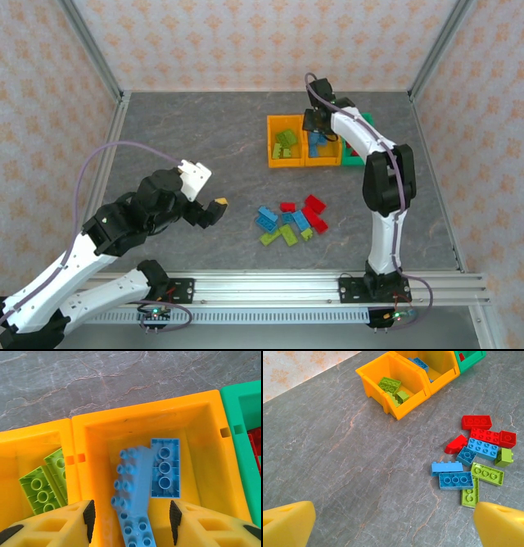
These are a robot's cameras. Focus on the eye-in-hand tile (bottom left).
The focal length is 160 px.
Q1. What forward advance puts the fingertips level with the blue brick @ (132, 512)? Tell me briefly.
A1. Approximately 1.6 inches.

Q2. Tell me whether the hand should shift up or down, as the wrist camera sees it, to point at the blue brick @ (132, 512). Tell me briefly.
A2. Down from the camera's view.

